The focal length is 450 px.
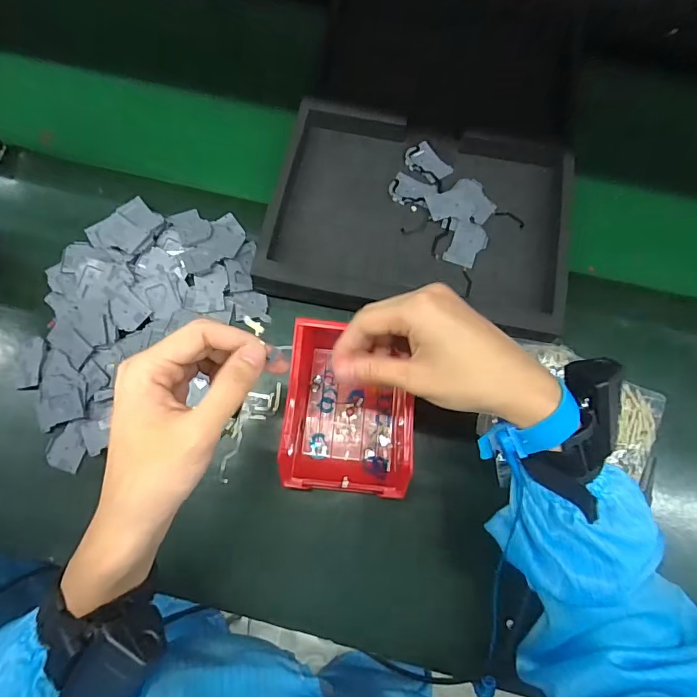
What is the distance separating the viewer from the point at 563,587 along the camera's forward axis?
28.6cm

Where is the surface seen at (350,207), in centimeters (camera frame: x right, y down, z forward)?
(0.2, -15.2, 48.3)

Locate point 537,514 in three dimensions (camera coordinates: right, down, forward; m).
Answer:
(0.128, 0.113, 0.304)

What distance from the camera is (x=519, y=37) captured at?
508 millimetres

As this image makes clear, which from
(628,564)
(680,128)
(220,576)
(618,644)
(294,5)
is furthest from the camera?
(294,5)

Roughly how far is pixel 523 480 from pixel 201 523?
0.28 metres

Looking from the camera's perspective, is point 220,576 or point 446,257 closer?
point 220,576

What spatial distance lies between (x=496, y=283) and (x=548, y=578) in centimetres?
26.8

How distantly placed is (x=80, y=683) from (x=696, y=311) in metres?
0.59

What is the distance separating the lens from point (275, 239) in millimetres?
459

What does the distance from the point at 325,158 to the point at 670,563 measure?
518 mm

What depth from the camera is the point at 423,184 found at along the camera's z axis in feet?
1.61

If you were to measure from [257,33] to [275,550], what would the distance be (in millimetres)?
898

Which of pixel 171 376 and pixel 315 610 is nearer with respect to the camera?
pixel 171 376

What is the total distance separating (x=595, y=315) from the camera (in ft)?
1.60

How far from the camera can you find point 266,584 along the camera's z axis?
0.41 meters

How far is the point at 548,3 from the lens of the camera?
0.48 metres

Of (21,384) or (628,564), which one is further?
(21,384)

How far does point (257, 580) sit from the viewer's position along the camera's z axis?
405 millimetres

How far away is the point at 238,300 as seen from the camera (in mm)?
455

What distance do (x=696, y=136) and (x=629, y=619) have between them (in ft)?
2.48

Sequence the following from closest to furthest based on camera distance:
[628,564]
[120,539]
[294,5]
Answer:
[120,539] → [628,564] → [294,5]

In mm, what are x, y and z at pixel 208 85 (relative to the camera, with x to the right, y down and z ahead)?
(-283, -531, 905)
